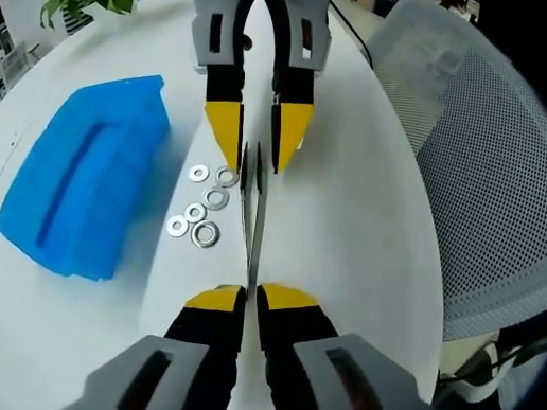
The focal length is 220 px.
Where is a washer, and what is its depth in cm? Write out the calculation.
Location: (204, 226)
Endpoints: (205, 220), (205, 247)
Size in pixels = 247 − 220 = 27 px
Actual size ≈ 1.8 cm
Distance from the camera = focal length × actual size / size in pixels = 220 × 1.8 / 27 = 14.7 cm
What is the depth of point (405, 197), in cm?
15.5
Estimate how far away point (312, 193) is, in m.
0.160
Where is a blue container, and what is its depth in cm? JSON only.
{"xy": [67, 210], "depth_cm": 15.3}
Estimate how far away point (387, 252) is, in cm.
13.2
